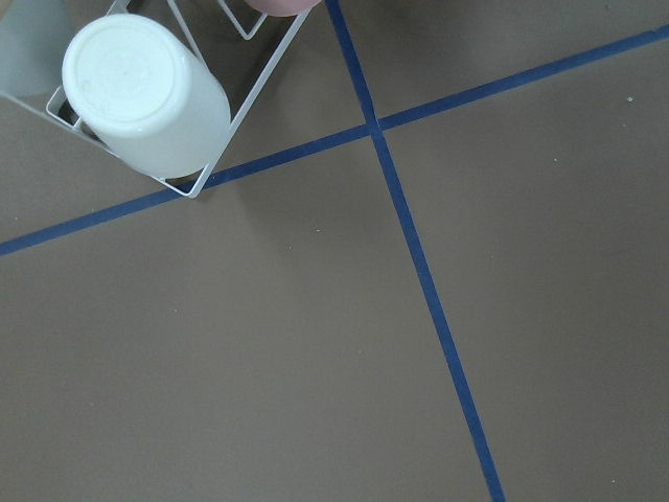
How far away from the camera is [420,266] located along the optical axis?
37.8 cm

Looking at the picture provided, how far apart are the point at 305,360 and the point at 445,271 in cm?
12.9

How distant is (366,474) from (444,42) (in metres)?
0.342

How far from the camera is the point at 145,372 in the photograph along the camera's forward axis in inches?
14.82

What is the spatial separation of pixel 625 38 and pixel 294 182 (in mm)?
285

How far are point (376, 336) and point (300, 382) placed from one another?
0.069m

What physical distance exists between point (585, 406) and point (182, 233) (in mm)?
340

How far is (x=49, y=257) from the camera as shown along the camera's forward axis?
1.244ft

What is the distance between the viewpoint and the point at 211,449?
14.76 inches

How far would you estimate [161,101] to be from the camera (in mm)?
221

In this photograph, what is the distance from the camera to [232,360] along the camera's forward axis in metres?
0.377

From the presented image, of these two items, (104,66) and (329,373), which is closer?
(104,66)

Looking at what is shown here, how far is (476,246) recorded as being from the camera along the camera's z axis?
37.9 cm

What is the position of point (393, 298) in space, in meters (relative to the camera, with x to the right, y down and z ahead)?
(0.046, 0.035, 0.378)

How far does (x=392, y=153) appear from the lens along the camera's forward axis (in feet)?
1.250

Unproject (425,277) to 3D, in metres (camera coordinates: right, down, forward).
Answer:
(0.071, 0.019, 0.378)

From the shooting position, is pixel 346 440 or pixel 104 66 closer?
pixel 104 66

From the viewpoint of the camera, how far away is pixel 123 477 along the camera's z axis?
37.4 centimetres

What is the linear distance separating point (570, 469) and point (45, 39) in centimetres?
46.2

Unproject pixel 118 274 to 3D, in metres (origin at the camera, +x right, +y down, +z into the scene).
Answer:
(-0.168, 0.016, 0.379)
